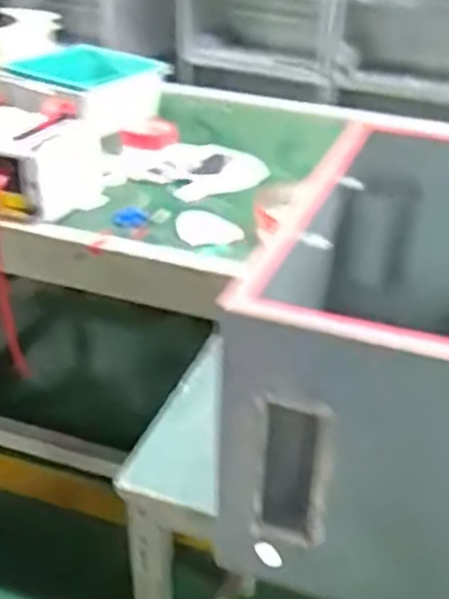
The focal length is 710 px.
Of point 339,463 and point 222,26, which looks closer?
point 339,463

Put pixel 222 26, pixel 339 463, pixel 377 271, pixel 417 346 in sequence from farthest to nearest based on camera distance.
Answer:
pixel 222 26, pixel 377 271, pixel 339 463, pixel 417 346

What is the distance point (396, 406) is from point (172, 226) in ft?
2.924

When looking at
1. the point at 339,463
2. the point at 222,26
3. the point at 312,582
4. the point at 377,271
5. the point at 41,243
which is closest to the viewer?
the point at 339,463

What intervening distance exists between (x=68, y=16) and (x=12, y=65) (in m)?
0.914

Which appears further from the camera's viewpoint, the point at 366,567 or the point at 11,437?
the point at 11,437

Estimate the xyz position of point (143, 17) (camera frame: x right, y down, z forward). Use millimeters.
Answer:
(-275, -966, 2512)

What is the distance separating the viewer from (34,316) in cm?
246.4

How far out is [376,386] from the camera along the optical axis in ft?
1.815

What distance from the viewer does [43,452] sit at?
1758 mm

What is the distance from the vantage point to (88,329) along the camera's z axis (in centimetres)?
251.5

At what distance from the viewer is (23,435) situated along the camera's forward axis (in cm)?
175.6

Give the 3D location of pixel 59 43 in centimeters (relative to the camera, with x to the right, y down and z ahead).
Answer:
(-47.7, -74.0, 213.2)

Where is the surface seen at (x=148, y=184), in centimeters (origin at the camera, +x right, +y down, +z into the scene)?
(-16.2, -24.7, 155.9)

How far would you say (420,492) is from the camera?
0.581m

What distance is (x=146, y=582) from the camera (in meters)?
0.883

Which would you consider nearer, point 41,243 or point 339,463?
point 339,463

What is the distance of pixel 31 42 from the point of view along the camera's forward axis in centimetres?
204.4

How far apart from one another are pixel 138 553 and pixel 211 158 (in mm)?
1008

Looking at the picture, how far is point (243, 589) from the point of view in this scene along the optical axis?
4.506ft

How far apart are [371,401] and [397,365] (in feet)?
0.139

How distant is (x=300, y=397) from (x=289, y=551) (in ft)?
0.593

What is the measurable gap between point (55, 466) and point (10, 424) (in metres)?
0.157
